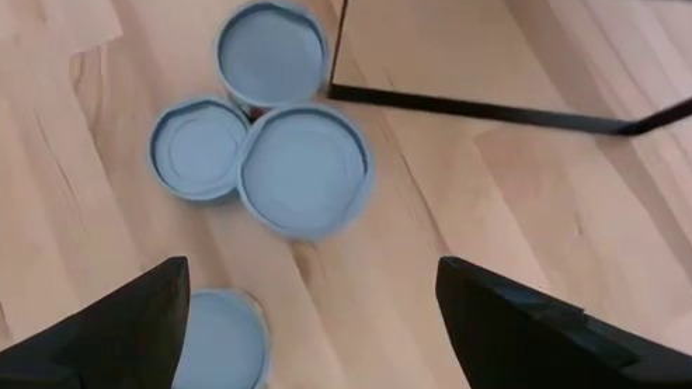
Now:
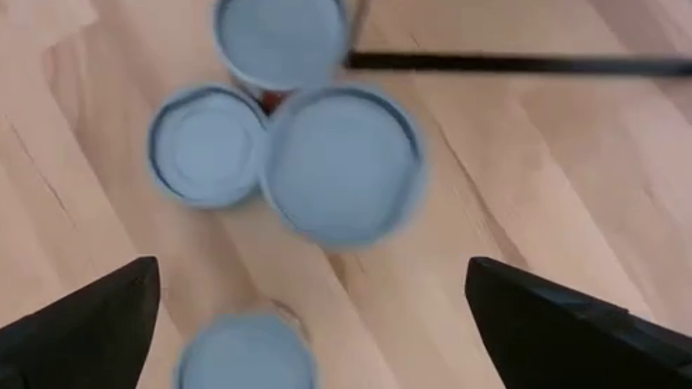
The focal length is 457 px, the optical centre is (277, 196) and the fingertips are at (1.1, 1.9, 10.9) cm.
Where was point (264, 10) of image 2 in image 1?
[259, 40]
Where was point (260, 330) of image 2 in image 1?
[227, 312]
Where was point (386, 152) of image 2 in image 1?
[342, 165]
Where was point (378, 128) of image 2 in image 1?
[336, 143]
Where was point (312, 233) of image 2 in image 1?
[278, 227]
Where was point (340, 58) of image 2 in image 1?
[321, 87]
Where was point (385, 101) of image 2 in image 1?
[344, 122]
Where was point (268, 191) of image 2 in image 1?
[243, 189]
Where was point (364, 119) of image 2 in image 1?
[325, 135]
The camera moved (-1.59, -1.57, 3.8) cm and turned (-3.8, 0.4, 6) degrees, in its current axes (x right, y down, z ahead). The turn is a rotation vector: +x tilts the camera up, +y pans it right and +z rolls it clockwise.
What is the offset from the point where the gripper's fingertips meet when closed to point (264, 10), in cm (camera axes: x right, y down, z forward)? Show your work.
In image 1: (259, 40)
Lens distortion: small
Corrected for the turn = (259, 40) rotated by (3.8, -0.4, -6) degrees = (237, 8)
Disparity in x = 237 - 264 = -27 px
Pixels from centre = 237 - 277 = -40 px
Depth = (focal length * move right - pixels from centre * move ahead) / disparity = (457 * (-1.59) - (-40) * 3.8) / (-27) = (-726.63 - (-152)) / (-27) = -574.63 / (-27) = 21.3 cm
Right of the camera = (x - centre x) * depth / focal length = (264 - 277) * 21.3 / 457 = -0.6 cm
Down from the camera = (y - centre y) * depth / focal length = (10 - 196) * 21.3 / 457 = -8.7 cm
Offset = (right, down, depth) - fingertips = (-0.6, -8.7, 21.3) - (1.1, 1.9, 10.9) = (-1.7, -10.6, 10.4) cm
Between the fingers? no
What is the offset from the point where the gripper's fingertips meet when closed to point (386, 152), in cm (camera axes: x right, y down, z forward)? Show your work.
In image 1: (342, 165)
Lens distortion: small
Corrected for the turn = (342, 165) rotated by (3.8, -0.4, -6) degrees = (334, 128)
Disparity in x = 334 - 386 = -52 px
Pixels from centre = 334 - 277 = 57 px
Depth = (focal length * move right - pixels from centre * move ahead) / disparity = (457 * (-1.59) - 57 * 3.8) / (-52) = (-726.63 - 216.6) / (-52) = -943.23 / (-52) = 18.1 cm
Right of the camera = (x - centre x) * depth / focal length = (386 - 277) * 18.1 / 457 = 4.3 cm
Down from the camera = (y - centre y) * depth / focal length = (152 - 196) * 18.1 / 457 = -1.7 cm
Offset = (right, down, depth) - fingertips = (4.3, -1.7, 18.1) - (1.1, 1.9, 10.9) = (3.2, -3.6, 7.2) cm
Between the fingers? no
